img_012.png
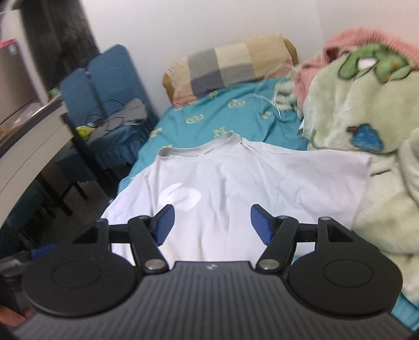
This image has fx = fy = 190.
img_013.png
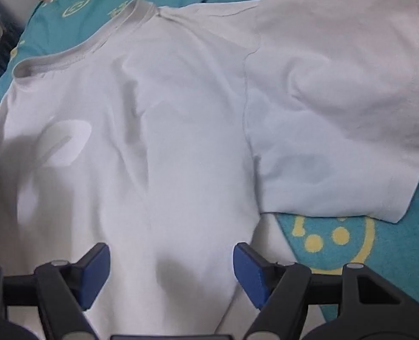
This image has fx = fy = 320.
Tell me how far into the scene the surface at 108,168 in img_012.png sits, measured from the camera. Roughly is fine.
About 117 cm.

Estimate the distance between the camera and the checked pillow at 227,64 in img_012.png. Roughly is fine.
Roughly 91 cm from the viewpoint.

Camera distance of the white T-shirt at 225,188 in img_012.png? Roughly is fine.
The white T-shirt at 225,188 in img_012.png sits about 41 cm away.

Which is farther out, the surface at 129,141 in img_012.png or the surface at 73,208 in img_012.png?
The surface at 73,208 in img_012.png is the more distant one.

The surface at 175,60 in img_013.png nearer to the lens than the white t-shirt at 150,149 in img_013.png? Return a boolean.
false

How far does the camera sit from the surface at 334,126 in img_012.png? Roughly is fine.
30 cm or so.

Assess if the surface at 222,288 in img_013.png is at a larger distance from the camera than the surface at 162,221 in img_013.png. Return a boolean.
false

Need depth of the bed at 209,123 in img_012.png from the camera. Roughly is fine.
About 71 cm from the camera.

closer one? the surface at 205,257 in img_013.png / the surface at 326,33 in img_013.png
Looks like the surface at 205,257 in img_013.png.

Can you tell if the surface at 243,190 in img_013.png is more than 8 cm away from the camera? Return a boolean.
true

